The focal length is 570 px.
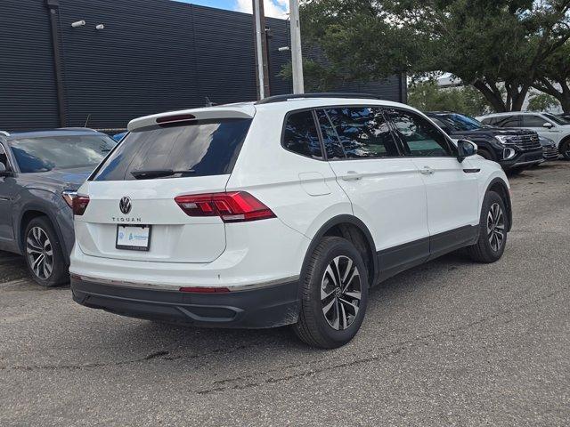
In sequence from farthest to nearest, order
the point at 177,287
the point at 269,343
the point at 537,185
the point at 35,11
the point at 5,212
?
the point at 35,11 > the point at 537,185 > the point at 5,212 > the point at 269,343 > the point at 177,287

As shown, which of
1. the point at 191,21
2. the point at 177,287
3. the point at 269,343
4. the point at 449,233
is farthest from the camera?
the point at 191,21

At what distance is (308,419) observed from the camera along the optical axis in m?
3.24

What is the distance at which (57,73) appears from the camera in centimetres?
1886

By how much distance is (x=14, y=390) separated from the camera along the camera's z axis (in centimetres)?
387

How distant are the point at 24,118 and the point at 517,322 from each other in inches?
686

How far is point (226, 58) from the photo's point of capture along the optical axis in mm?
23828

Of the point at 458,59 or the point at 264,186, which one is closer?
the point at 264,186

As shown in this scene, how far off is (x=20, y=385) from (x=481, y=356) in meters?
3.17

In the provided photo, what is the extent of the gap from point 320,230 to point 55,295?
3.61 m

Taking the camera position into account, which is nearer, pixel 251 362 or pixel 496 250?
pixel 251 362

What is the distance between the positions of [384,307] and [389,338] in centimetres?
80

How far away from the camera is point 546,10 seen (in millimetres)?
21016

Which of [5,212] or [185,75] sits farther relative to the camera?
[185,75]

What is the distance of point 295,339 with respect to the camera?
4422 mm

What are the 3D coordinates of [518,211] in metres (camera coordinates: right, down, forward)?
(4.16, -0.04, 10.22)

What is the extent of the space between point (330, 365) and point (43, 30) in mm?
18102

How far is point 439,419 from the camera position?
3.15 meters

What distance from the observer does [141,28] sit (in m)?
21.1

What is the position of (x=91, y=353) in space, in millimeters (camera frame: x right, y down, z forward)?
(-1508, 1092, 4469)

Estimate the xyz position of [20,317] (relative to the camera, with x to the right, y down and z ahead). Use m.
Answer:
(-2.55, 1.00, 5.53)

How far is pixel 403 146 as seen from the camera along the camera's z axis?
17.1ft

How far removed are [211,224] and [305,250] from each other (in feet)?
2.29
